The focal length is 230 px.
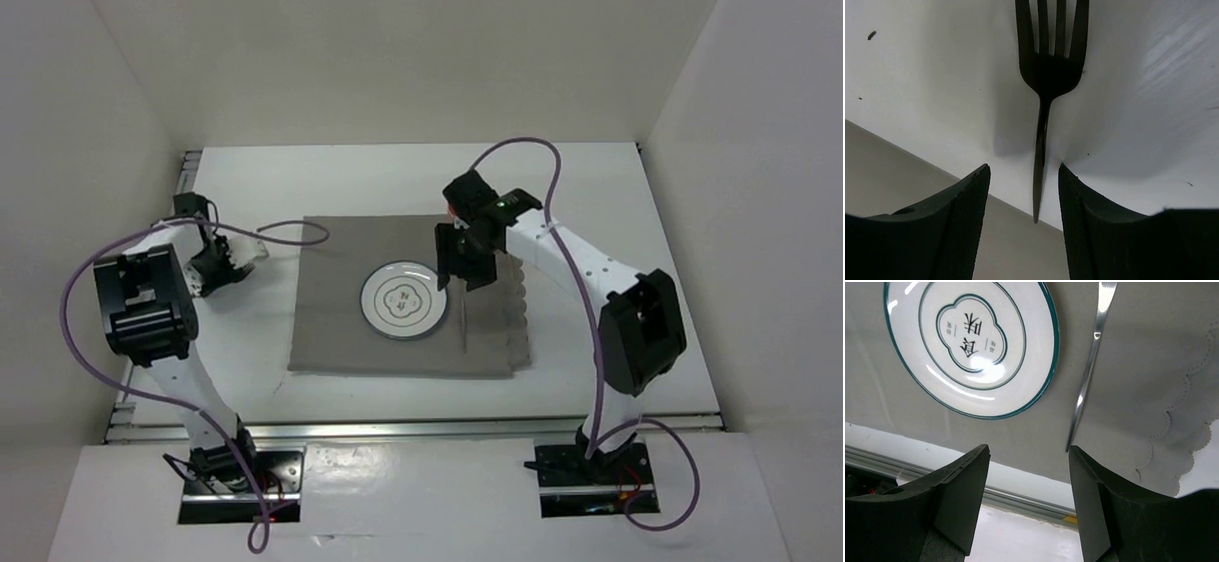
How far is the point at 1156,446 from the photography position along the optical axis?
0.766 ft

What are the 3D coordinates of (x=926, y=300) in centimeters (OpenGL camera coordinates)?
(-10.7, 11.7, -22.1)

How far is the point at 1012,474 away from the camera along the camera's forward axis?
34.1cm

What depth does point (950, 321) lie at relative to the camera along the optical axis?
0.227m

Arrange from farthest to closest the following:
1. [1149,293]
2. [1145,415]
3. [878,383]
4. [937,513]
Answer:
[878,383]
[1145,415]
[1149,293]
[937,513]

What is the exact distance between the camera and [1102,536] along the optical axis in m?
0.074

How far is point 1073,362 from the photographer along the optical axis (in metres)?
0.221

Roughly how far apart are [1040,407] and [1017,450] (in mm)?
71

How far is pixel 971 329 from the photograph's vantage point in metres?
0.226

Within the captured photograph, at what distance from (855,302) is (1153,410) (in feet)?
1.084

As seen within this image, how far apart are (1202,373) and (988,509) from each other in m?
0.361

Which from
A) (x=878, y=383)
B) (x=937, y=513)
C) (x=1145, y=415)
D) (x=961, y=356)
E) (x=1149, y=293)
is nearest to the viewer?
(x=937, y=513)

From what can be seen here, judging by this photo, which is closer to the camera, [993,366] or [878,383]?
[993,366]

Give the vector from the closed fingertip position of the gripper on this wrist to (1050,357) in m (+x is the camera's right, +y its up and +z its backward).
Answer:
(0.018, 0.077, -0.063)

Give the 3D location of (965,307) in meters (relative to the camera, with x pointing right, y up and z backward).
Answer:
(-0.068, 0.107, -0.216)

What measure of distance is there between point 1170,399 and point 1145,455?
66mm

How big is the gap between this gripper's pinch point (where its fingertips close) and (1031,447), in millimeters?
136

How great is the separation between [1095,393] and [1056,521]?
24.3cm

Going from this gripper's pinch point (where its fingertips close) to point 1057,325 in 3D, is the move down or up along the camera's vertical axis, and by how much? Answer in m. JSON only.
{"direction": "up", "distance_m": 0.099}

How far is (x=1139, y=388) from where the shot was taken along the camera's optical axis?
215 millimetres

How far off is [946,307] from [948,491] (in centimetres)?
20.2

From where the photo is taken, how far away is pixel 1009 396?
0.824ft

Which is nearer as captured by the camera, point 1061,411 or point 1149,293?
point 1149,293

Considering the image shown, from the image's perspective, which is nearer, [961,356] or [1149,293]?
[1149,293]

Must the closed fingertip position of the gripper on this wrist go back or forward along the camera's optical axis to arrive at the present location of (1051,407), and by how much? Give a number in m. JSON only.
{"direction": "forward", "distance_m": 0.103}

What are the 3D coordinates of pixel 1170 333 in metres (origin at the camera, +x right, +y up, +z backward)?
(0.110, 0.072, -0.186)

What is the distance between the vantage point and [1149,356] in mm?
200
